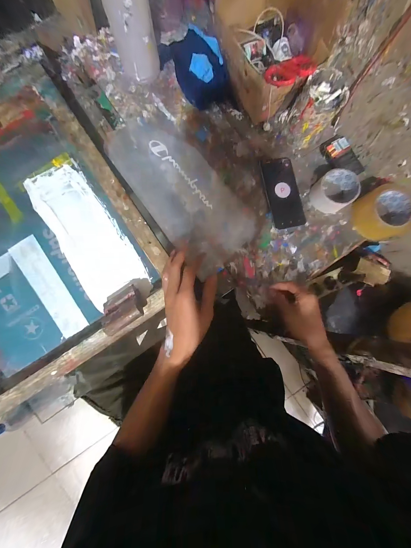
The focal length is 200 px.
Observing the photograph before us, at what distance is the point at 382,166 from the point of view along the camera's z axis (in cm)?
44.3

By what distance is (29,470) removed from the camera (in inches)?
40.91

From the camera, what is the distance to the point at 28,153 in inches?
17.49

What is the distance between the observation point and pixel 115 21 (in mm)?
356

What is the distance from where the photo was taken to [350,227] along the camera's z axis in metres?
0.455

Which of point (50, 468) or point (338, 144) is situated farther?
point (50, 468)

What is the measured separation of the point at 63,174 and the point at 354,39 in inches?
24.51

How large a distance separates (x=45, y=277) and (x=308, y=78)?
664 millimetres

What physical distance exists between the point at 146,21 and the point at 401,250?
2.506 ft

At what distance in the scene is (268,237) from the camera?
452 millimetres

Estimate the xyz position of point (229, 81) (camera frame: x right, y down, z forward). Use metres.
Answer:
(0.054, -0.427, 0.446)

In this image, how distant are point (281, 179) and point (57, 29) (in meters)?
0.756

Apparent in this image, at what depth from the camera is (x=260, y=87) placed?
38.7 centimetres

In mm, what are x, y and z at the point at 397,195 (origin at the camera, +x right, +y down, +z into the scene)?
(403, -165, 421)

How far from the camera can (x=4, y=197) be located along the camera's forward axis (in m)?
0.437

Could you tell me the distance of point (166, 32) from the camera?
1.544 ft

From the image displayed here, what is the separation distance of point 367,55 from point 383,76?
0.158 ft

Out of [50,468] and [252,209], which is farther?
[50,468]

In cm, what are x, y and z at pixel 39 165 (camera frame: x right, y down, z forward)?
(-36.8, -24.0, 44.6)

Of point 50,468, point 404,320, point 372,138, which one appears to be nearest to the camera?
point 372,138

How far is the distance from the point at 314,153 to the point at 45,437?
175.2 cm

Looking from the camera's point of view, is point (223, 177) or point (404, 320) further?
point (404, 320)

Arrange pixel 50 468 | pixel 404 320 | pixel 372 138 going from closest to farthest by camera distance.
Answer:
pixel 372 138
pixel 404 320
pixel 50 468
